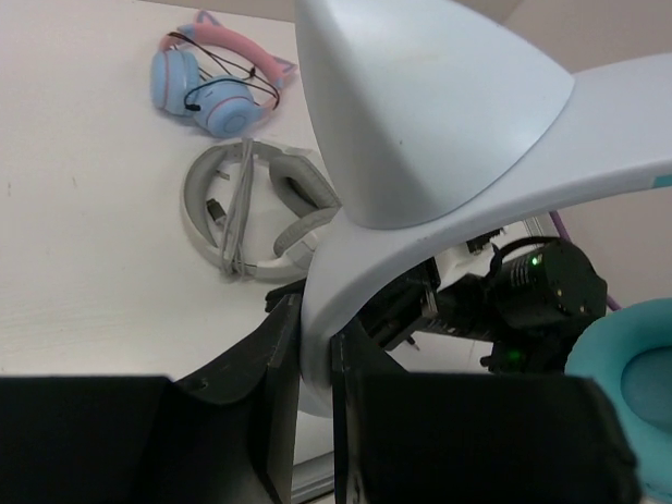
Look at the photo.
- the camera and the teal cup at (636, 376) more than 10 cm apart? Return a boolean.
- true
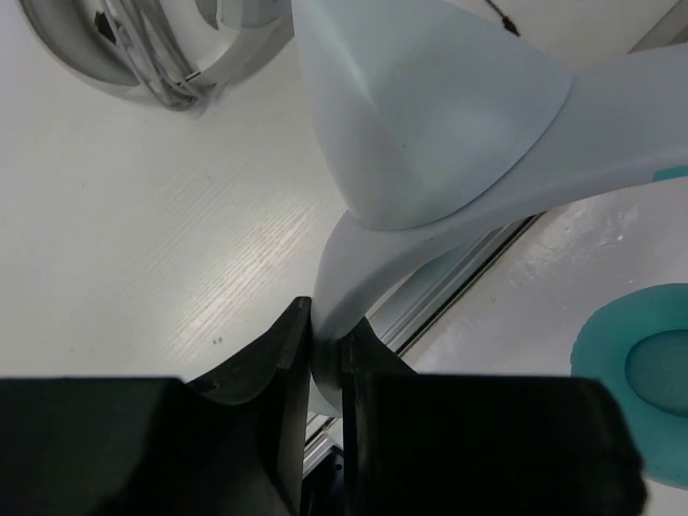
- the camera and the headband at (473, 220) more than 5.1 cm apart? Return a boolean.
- true
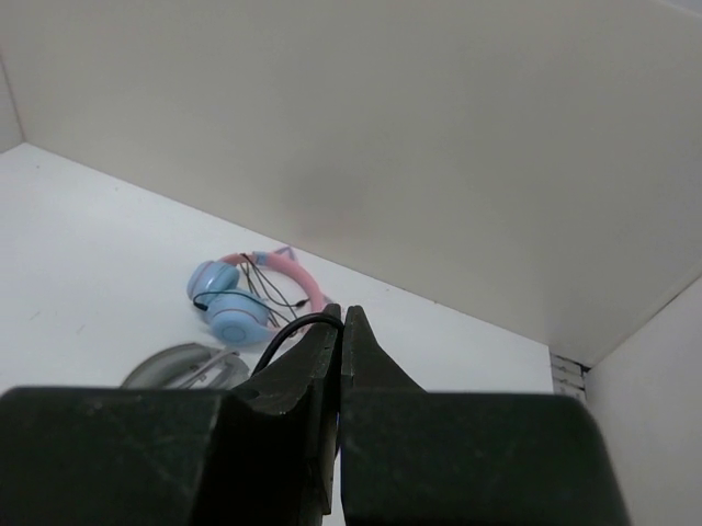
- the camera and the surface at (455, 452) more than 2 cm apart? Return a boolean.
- true
